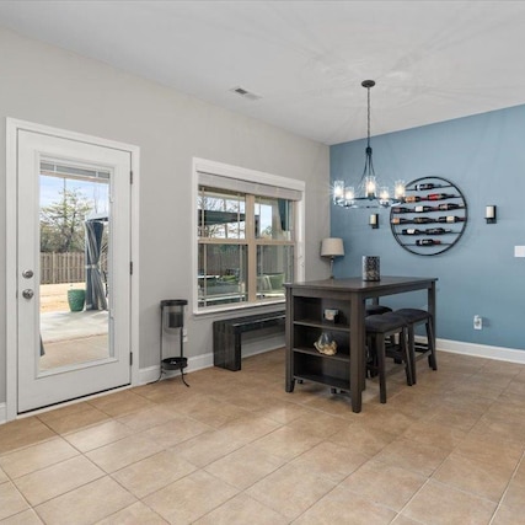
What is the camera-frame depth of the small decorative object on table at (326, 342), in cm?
333.6
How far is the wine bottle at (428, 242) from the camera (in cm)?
506.1
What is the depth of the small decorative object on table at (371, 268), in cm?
384.4
